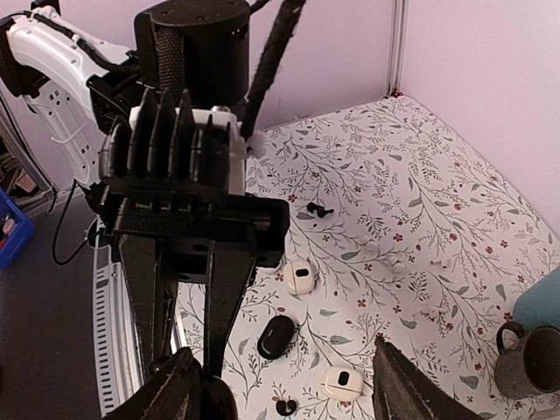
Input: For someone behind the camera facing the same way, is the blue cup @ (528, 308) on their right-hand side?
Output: yes
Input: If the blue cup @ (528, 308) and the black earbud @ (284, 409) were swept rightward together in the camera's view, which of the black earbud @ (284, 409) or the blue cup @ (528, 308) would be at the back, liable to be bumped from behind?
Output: the black earbud
